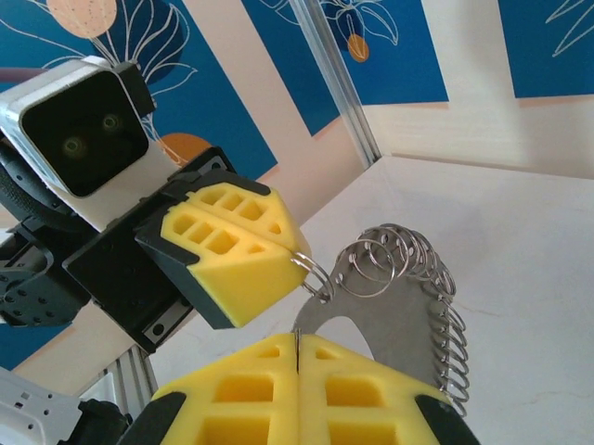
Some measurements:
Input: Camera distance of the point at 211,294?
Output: roughly 138 millimetres
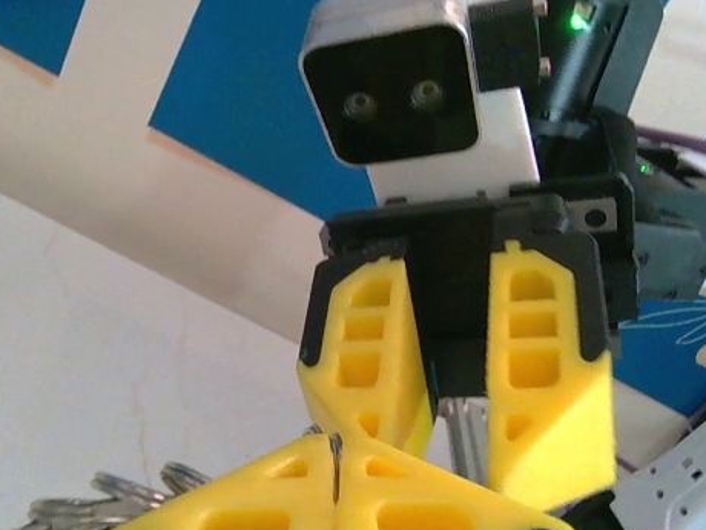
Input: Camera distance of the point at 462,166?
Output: roughly 188 millimetres
